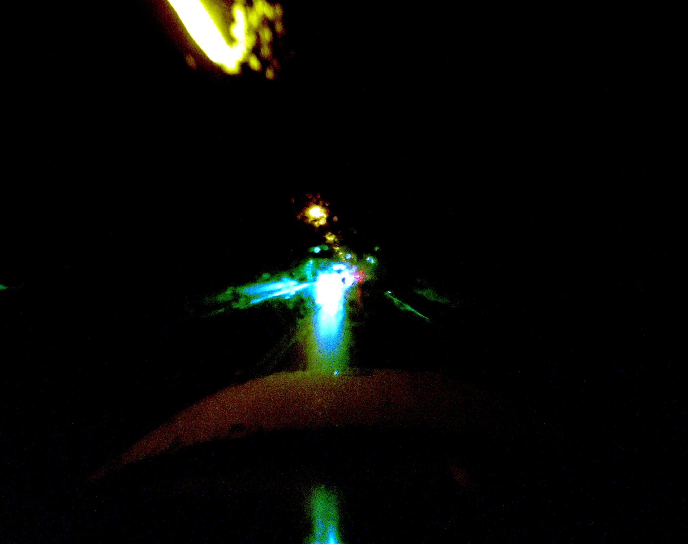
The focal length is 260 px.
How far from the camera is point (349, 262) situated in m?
26.1

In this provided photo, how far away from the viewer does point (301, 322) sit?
7557mm

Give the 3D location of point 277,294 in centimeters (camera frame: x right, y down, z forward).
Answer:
(-487, 164, 1756)

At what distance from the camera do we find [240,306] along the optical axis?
11753 mm

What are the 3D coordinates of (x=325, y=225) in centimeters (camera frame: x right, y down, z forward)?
(-181, -341, 1979)

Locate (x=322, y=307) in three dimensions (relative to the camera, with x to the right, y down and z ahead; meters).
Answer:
(-1.10, 1.53, 10.88)

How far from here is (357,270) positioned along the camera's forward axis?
26.1 meters

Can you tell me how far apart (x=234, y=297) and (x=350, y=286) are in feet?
43.9

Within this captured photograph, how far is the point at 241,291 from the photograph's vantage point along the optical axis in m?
15.5

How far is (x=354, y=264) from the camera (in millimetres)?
26187

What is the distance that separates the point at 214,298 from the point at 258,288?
6089 millimetres

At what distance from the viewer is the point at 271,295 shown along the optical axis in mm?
16223

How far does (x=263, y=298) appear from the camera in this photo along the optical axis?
590 inches

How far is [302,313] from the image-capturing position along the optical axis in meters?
8.93
